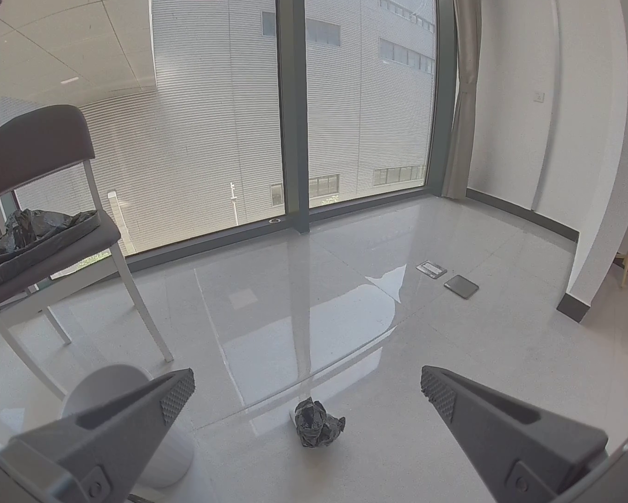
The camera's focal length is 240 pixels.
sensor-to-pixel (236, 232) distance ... 1.297m.
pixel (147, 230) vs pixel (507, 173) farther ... Pixel (507, 173).
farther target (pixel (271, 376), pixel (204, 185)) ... Pixel (204, 185).
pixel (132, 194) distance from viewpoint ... 0.975m.
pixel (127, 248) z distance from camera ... 1.056m.
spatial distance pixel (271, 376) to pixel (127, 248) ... 1.031m.
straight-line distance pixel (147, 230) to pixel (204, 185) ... 0.385m.
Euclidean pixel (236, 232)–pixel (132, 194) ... 0.584m.
